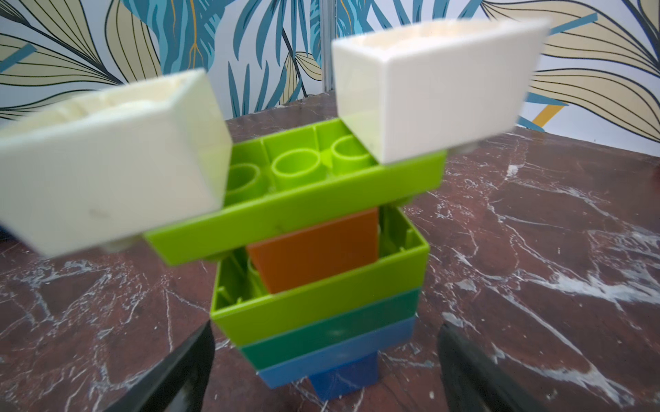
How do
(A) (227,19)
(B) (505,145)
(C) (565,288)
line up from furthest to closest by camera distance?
(A) (227,19) > (B) (505,145) > (C) (565,288)

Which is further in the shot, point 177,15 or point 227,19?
point 227,19

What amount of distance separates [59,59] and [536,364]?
0.656 metres

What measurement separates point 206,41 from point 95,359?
0.534 meters

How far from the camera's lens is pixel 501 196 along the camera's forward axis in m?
0.255

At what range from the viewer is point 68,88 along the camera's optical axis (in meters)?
0.380

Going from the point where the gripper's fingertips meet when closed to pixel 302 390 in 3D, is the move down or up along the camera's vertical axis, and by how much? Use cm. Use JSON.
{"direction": "down", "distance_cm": 4.7}

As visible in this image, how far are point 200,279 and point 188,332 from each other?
0.041 meters

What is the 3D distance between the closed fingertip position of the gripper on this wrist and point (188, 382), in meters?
0.050

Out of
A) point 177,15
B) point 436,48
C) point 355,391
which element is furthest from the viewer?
point 177,15

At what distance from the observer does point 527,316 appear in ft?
0.510

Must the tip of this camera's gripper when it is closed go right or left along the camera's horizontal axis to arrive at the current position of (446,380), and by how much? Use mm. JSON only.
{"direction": "right", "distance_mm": 47}

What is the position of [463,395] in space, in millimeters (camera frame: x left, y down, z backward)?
(-48, 63, -81)

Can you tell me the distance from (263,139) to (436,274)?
168 mm

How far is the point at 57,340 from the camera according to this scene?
0.506ft

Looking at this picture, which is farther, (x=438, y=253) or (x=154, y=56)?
(x=154, y=56)

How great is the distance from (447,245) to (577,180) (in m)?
0.209

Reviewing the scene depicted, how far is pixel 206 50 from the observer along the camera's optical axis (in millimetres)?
486

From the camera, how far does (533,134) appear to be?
0.373m

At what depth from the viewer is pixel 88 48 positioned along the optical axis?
37.8cm

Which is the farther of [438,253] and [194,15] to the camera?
[194,15]

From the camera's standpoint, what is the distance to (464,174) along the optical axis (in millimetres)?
292

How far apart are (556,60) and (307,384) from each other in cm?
53.9

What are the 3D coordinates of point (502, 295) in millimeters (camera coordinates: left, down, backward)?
(-129, 63, -167)

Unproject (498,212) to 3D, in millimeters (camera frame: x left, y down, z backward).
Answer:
(-177, 9, -235)

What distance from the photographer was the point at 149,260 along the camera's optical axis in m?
0.205

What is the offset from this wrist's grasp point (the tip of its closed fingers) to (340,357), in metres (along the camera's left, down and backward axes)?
(-0.006, 0.010, -0.001)
